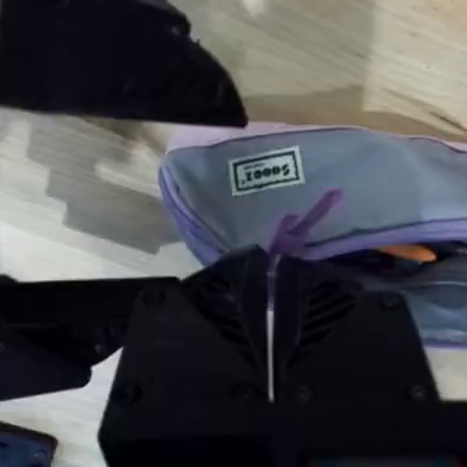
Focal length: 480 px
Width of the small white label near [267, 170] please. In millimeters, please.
The small white label near [267, 170]: about 20 mm.

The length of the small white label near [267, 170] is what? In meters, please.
0.04 m, roughly.

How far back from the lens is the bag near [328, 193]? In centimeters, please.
About 24 cm.

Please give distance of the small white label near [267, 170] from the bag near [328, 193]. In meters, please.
They're about 0.04 m apart.

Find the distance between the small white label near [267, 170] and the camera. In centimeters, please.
25 cm from the camera.

